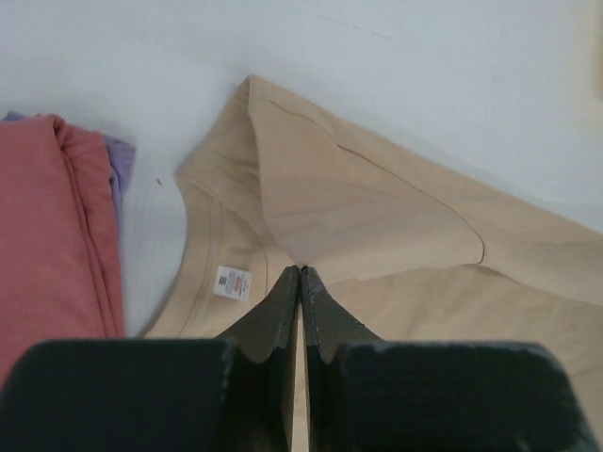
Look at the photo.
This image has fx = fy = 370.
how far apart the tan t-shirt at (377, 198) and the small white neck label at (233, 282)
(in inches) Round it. 6 inches
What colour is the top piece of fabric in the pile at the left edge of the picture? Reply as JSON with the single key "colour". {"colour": "red"}
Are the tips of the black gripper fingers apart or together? together
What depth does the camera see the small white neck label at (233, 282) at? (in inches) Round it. 12 inches
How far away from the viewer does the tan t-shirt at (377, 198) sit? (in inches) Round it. 13 inches
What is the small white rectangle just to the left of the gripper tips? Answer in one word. label
